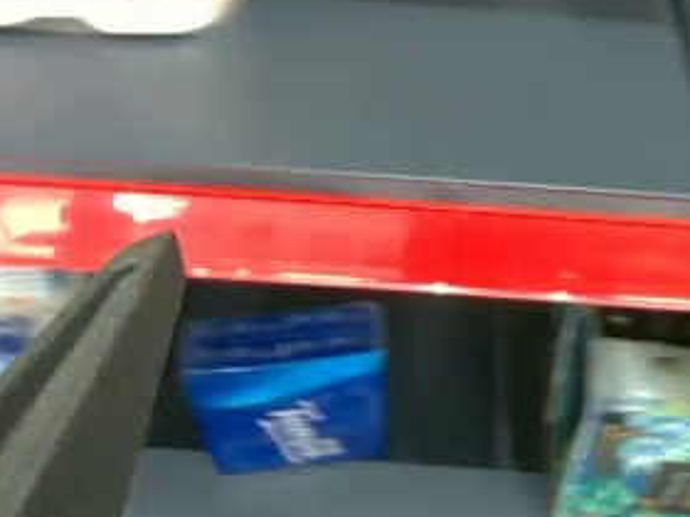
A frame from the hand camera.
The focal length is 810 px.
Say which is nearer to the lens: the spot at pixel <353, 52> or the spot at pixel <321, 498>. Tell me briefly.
The spot at pixel <353, 52>, by the look of it.
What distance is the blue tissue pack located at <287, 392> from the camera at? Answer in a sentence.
I'd say 24.7 in.
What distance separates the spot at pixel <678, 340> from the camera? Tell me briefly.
21.4 in, roughly.
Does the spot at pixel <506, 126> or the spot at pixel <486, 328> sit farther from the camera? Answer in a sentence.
The spot at pixel <486, 328> is deeper.
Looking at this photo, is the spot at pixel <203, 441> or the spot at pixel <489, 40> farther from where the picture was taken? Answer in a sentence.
That would be the spot at pixel <203, 441>.
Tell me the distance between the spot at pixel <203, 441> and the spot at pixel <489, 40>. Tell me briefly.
~18.6 in
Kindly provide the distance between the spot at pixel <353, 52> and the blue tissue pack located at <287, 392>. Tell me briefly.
Roughly 12.1 in in a straight line.
